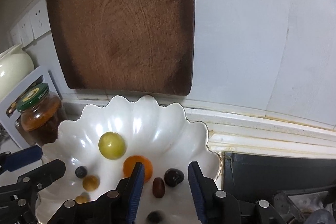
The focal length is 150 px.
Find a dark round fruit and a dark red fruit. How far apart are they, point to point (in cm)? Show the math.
Dark round fruit: at (174, 177), depth: about 20.3 cm
Dark red fruit: at (158, 187), depth: about 19.8 cm
Difference across the image: about 2.6 cm
Depth difference = 20.3 - 19.8 = 0.5 cm
Straight-line distance = sqrt(difference across the image^2 + depth difference^2) = sqrt(2.6^2 + 0.5^2) = 2.6 cm
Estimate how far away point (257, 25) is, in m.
0.149
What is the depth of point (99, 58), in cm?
21.5
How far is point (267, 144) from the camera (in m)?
0.260
